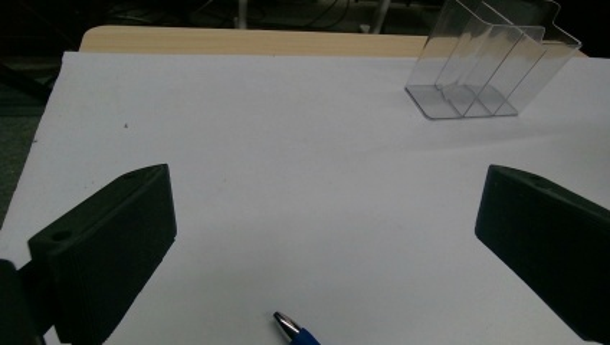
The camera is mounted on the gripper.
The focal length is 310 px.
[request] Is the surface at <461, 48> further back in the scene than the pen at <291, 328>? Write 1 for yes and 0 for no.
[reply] 1
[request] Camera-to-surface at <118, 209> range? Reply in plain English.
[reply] That's 0.066 metres.
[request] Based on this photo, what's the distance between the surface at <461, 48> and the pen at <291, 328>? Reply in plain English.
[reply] It comes to 0.293 metres.
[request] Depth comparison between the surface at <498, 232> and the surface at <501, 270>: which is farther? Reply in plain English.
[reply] The farther one is the surface at <501, 270>.
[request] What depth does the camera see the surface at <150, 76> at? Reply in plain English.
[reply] It's about 0.294 metres away.
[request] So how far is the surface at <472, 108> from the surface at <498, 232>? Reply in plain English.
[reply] Somewhere around 0.299 metres.
